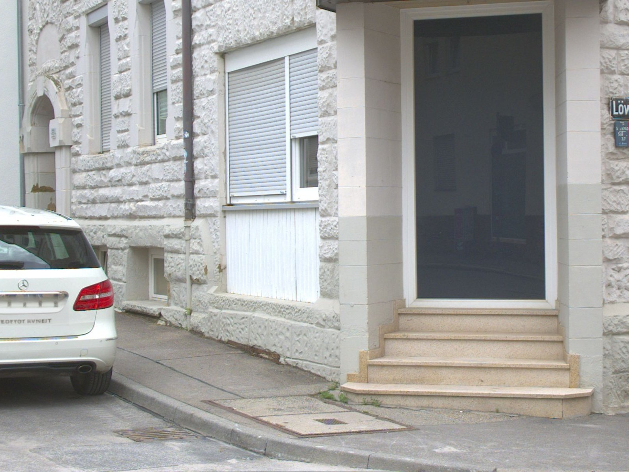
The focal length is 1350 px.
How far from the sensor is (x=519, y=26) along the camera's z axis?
10.7 meters

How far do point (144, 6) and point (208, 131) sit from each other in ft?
8.77

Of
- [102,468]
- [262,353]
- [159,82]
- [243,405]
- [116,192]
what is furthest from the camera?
[116,192]

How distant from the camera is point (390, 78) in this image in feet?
35.0

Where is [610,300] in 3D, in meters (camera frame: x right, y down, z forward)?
(2.19, 0.48, 10.03)

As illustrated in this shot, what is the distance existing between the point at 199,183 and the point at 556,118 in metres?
4.75

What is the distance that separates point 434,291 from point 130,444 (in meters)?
2.97

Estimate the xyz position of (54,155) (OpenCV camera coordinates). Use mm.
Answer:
(-3916, -1205, 20239)

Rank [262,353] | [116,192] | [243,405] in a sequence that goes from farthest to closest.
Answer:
[116,192] → [262,353] → [243,405]

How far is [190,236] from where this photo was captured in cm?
1438

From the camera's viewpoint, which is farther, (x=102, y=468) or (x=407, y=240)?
(x=407, y=240)

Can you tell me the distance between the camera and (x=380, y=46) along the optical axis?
414 inches

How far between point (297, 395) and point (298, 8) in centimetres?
346

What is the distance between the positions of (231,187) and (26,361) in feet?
13.0

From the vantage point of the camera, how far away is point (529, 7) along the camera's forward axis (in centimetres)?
1068

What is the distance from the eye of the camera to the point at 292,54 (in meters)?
12.3

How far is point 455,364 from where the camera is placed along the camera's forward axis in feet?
34.7

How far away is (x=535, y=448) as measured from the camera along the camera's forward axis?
8.93m

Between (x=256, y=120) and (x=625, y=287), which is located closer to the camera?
(x=625, y=287)

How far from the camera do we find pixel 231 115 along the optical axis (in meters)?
13.6

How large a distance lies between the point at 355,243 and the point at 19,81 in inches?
577

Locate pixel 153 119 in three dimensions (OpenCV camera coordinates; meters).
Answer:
(-1.92, -1.37, 16.03)

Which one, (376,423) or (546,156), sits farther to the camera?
(546,156)
